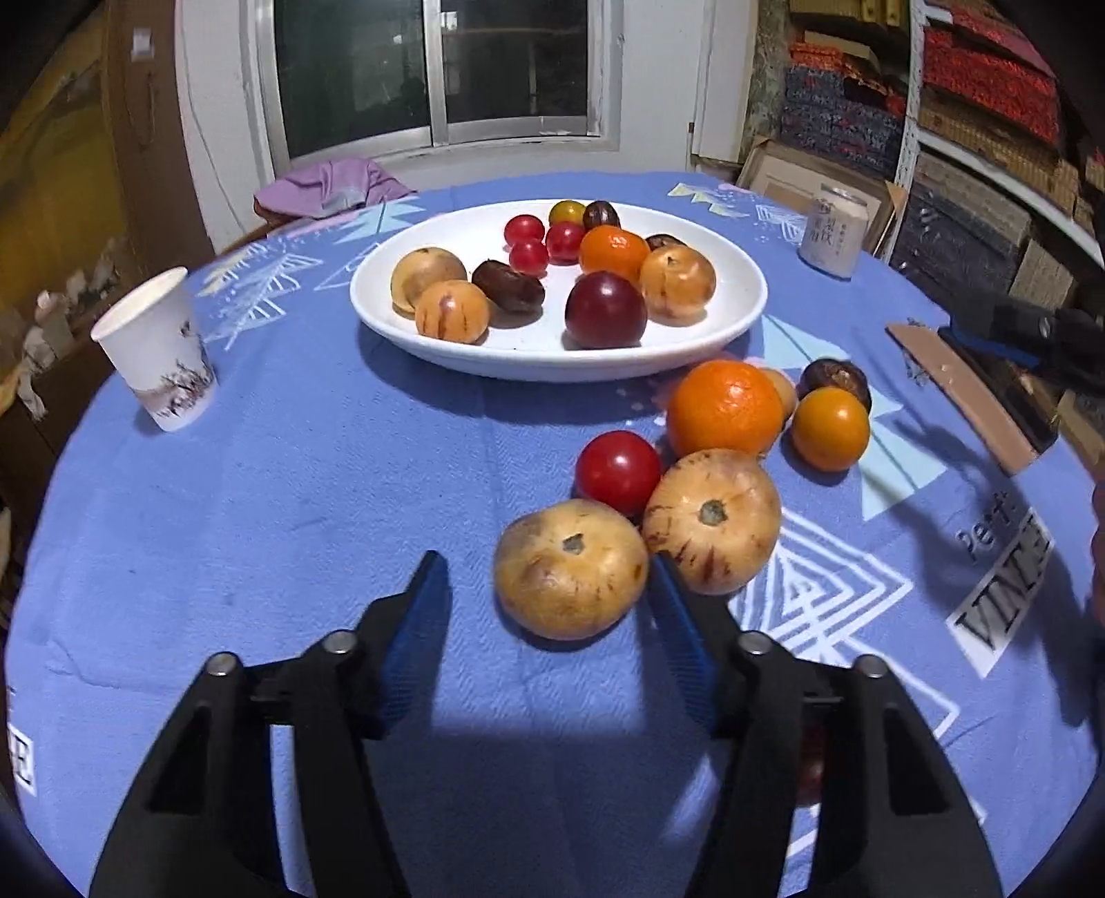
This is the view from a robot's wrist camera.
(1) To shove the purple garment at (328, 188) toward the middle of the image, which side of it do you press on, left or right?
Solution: left
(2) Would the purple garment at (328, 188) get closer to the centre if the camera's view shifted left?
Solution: yes
